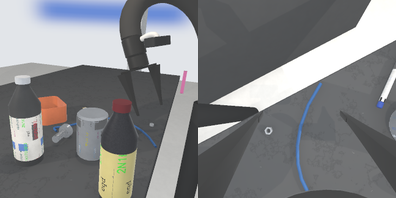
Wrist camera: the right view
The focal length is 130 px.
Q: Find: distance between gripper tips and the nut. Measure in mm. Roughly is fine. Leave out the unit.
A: 111
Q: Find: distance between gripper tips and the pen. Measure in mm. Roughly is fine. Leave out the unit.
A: 184
